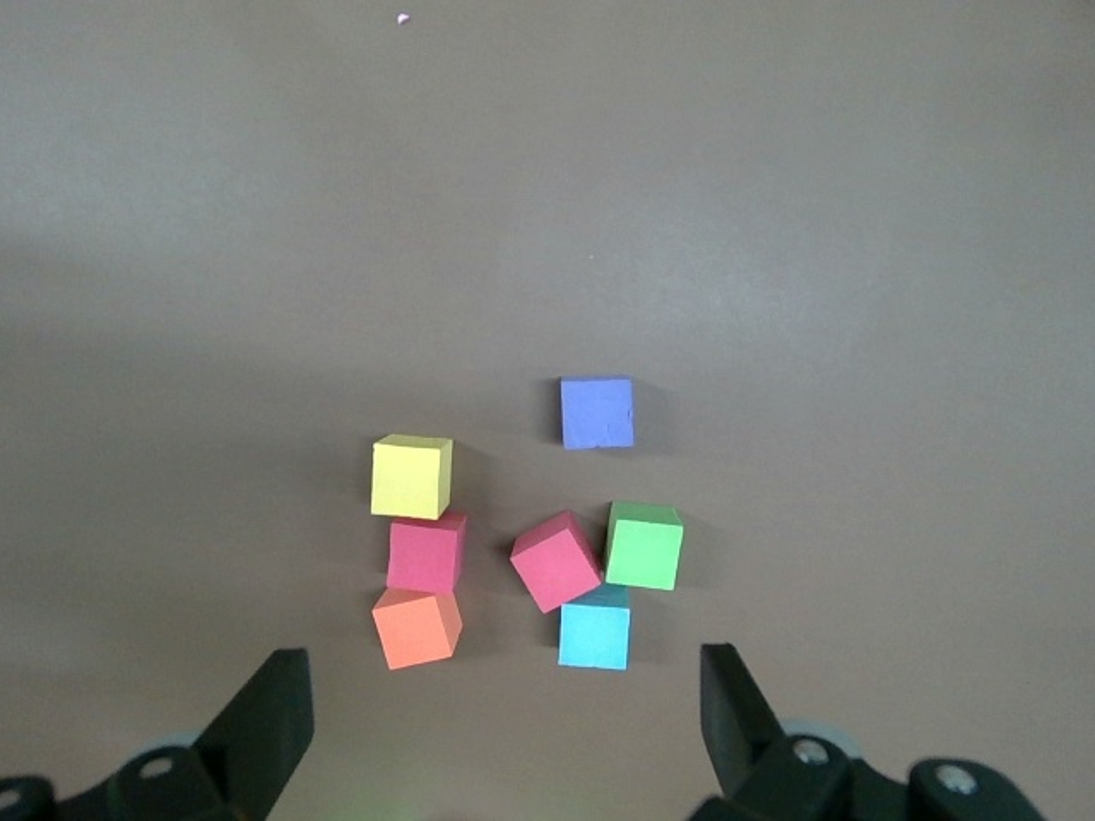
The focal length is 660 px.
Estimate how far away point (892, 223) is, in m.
0.585
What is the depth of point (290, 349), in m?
0.623
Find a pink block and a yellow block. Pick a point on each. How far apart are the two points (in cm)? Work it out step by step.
Pink block: pixel (553, 556), depth ≈ 57.8 cm
Yellow block: pixel (413, 466), depth ≈ 57.1 cm
Offset across the image ≈ 14.5 cm
Depth offset = 57.8 − 57.1 = 0.7 cm
Distance = √(offset across the image² + depth offset²) = √(14.5² + 0.7²) = 14.5 cm
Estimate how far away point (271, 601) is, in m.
0.655
